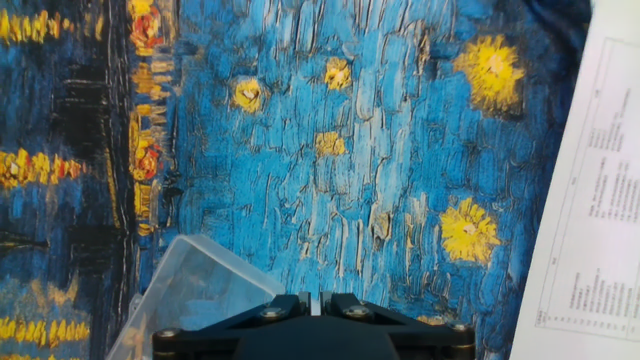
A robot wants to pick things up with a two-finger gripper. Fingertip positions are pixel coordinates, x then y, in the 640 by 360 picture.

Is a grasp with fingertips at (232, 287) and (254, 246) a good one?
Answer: Yes

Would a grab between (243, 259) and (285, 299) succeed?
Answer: No

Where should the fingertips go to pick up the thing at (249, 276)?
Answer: [[236, 287], [257, 249]]

